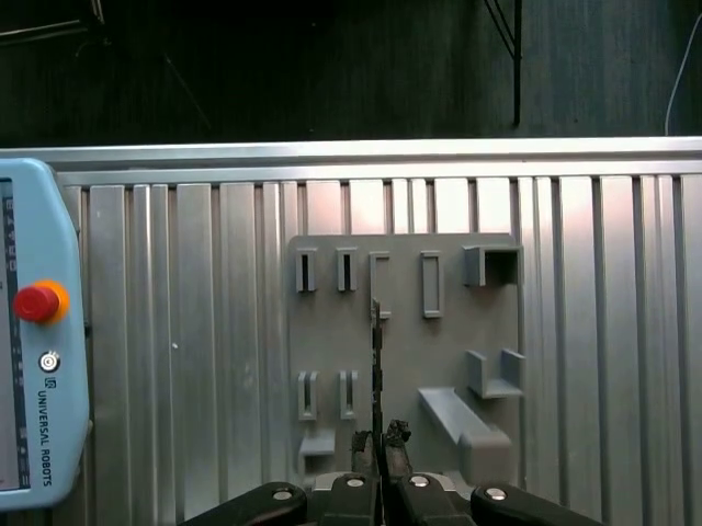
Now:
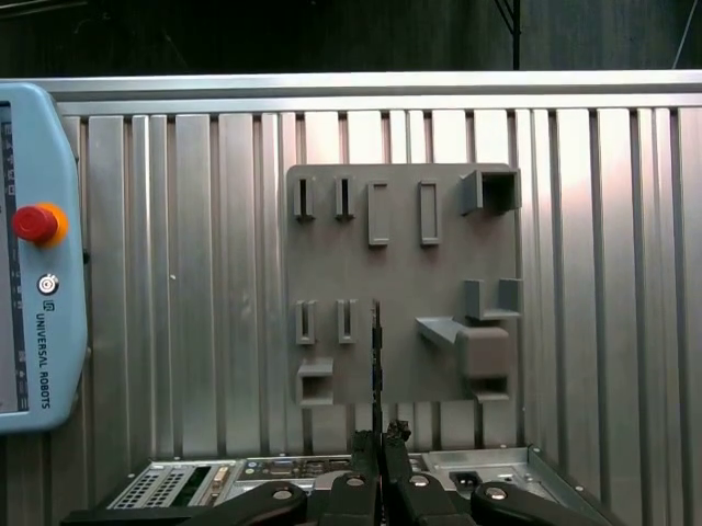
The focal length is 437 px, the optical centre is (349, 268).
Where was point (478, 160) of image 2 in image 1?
[481, 229]
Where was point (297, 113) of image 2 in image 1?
[299, 181]
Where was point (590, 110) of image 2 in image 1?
[593, 177]
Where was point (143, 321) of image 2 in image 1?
[144, 392]
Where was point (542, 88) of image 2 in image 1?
[544, 155]
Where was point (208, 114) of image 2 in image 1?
[210, 183]
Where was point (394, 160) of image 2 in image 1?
[396, 229]
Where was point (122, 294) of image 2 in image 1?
[123, 365]
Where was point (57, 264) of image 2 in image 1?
[58, 341]
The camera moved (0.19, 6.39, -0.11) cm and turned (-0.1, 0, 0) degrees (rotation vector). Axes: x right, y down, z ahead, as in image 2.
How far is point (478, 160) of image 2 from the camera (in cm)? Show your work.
Match in image 1: (481, 229)
Lens distortion: small
Without the rotation = (481, 229) rotated by (0.1, 0, 0) degrees = (481, 228)
Shift in y = 228 - 160 = 68 px
Pixels from centre = 228 - 268 = -40 px
Depth = (focal length * move down - pixels from centre * move ahead) / shift = (437 * 6.39 - (-40) * (-0.11)) / 68 = (2792.43 - 4.4) / 68 = 2788.03 / 68 = 41.0 cm
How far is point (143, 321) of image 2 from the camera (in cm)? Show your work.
Match in image 1: (144, 392)
Lens distortion: small
Without the rotation = (144, 392) rotated by (0.1, 0, 0) degrees = (144, 391)
Shift in y = 391 - 321 = 70 px
Pixels from centre = 391 - 268 = 123 px
Depth = (focal length * move down - pixels from centre * move ahead) / shift = (437 * 6.39 - 123 * (-0.11)) / 70 = (2792.43 - (-13.53)) / 70 = 2805.96 / 70 = 40.1 cm
